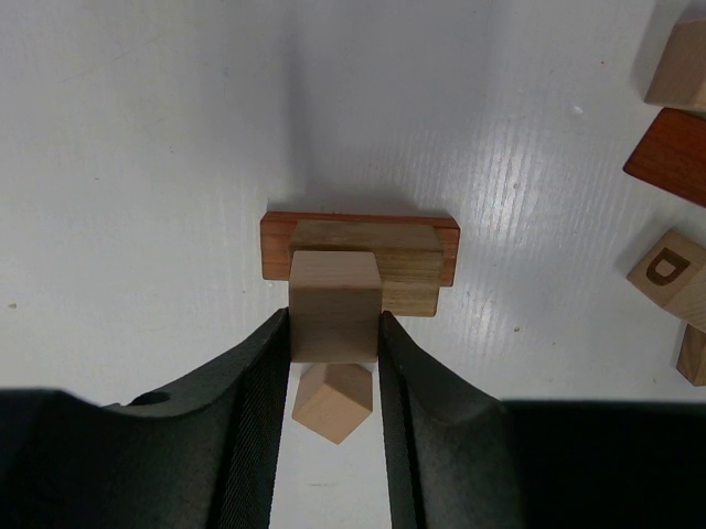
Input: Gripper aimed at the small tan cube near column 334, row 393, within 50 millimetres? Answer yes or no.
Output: No.
